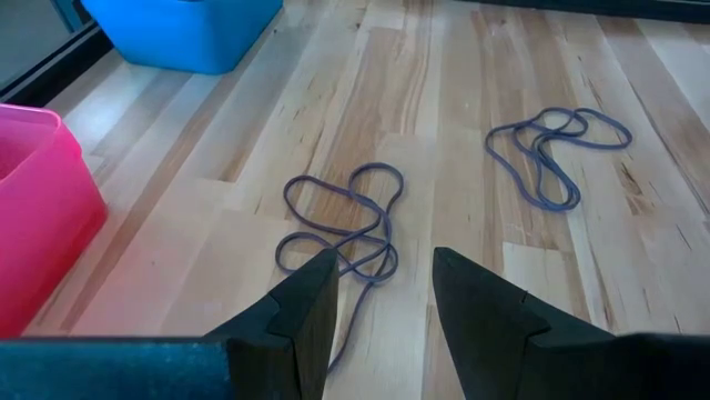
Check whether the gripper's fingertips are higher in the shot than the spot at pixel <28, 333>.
yes

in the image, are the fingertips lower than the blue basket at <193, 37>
yes

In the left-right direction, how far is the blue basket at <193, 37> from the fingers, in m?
0.145 left

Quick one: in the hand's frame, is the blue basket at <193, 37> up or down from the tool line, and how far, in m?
0.083 up

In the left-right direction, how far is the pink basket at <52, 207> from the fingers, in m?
0.167 left

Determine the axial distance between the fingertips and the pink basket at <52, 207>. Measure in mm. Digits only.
74

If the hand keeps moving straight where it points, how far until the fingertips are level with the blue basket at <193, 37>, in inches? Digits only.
8.8

